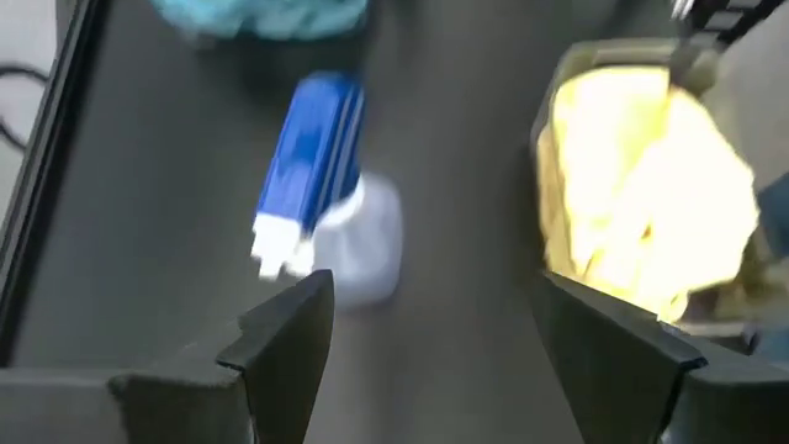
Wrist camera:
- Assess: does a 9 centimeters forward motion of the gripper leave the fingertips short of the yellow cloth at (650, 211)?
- yes
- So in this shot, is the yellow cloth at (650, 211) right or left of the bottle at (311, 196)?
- right
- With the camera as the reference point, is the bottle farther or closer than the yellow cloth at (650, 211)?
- closer
